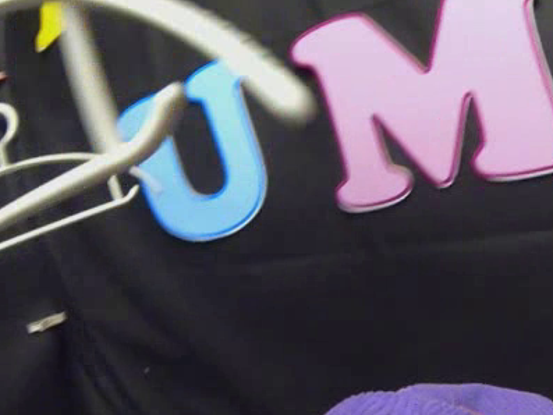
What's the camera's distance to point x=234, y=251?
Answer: ~729 millimetres.
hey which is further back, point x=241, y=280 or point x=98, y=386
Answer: Point x=98, y=386.
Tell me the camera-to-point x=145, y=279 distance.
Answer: ~874 millimetres.
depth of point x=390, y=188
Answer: ~548 millimetres.
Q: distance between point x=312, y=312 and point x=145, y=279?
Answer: ~376 millimetres.
